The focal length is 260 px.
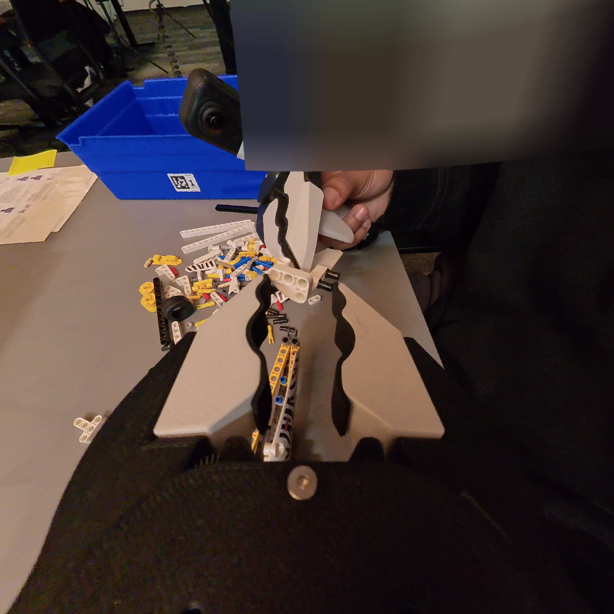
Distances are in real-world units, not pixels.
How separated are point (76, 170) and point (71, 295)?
330 millimetres

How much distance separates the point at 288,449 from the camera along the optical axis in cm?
18.5

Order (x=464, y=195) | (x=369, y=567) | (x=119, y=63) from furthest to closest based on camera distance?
(x=119, y=63)
(x=464, y=195)
(x=369, y=567)

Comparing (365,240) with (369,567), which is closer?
(369,567)

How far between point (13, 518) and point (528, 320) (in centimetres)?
45.8

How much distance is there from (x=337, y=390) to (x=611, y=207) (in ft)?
0.84

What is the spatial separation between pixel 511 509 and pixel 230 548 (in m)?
0.05

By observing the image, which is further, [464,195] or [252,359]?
[464,195]

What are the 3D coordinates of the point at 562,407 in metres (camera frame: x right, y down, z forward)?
(0.193, 0.076, 0.195)

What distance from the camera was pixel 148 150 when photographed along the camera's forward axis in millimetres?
353

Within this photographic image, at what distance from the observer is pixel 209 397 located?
0.07m

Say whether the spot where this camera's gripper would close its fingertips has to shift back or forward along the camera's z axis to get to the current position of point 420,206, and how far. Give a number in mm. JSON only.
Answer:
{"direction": "forward", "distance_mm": 162}

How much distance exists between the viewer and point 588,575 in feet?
0.59

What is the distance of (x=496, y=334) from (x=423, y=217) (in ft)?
0.54

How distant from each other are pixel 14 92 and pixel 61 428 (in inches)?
96.58

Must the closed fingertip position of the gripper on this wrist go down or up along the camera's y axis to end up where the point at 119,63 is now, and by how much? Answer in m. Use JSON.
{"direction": "up", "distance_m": 2.765}

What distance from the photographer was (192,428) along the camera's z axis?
6.4 centimetres

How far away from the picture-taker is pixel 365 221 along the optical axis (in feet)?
0.80

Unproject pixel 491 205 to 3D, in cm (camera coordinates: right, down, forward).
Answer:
(19.9, -11.0, 27.8)

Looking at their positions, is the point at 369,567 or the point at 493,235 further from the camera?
the point at 493,235

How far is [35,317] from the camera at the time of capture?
313mm

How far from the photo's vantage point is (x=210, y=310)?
30.4 cm

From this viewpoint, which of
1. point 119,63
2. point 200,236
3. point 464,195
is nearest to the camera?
point 464,195

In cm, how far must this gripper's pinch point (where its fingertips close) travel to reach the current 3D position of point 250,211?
29.0

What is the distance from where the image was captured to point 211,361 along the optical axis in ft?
0.27

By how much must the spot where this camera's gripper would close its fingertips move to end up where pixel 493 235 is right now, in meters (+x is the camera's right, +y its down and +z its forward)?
(0.197, -0.060, 0.118)

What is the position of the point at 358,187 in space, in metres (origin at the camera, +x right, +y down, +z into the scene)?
(0.046, -0.106, 0.228)
